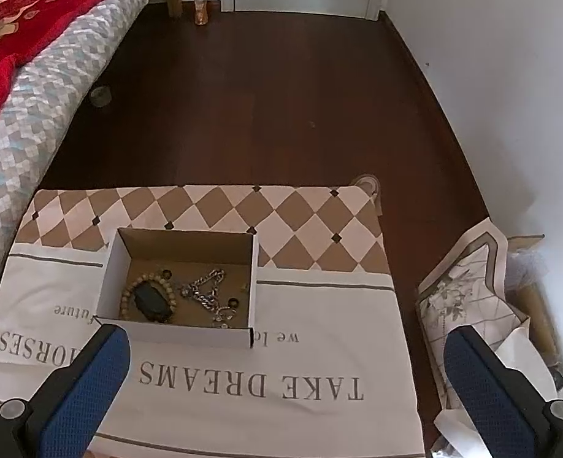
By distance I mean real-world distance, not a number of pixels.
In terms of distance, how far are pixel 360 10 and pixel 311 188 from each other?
1.92 metres

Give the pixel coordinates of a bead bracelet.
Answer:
[136,288]

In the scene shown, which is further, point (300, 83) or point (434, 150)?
point (300, 83)

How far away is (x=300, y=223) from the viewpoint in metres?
0.55

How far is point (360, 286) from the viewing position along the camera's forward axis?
497 mm

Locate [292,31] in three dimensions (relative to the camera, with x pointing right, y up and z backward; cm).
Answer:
(5.6, 106.1, -184.6)

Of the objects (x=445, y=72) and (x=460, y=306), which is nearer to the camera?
(x=460, y=306)

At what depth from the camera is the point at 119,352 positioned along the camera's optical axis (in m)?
0.10

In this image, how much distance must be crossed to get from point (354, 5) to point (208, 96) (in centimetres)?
118.7

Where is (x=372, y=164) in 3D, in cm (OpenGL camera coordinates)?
(31.9, 22.6, -129.0)

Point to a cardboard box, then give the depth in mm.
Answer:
[179, 288], 479 mm

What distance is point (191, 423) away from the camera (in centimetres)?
38.2

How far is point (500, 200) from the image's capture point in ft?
3.30

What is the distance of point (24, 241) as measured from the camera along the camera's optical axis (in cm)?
49.8

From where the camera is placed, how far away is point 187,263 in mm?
500

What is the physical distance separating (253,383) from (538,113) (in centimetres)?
93.5

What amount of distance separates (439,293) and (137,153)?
3.493 ft

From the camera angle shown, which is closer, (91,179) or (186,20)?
(91,179)

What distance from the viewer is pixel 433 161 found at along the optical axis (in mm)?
1322
